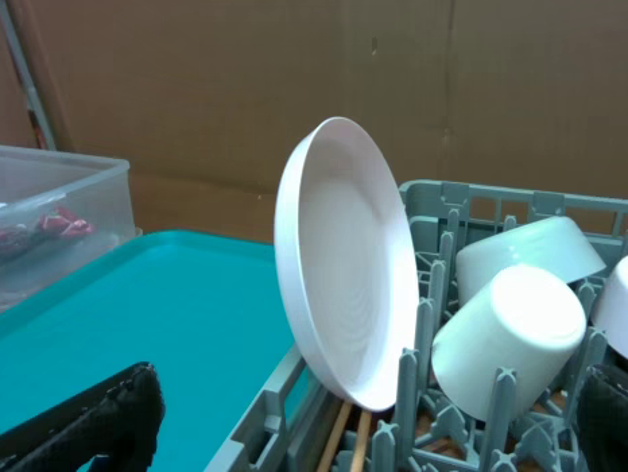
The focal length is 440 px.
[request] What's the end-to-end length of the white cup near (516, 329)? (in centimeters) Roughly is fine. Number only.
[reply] 10
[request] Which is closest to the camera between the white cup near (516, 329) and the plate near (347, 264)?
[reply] white cup
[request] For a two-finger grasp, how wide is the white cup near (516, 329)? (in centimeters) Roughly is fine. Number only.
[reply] 6
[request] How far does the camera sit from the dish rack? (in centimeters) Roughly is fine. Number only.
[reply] 21
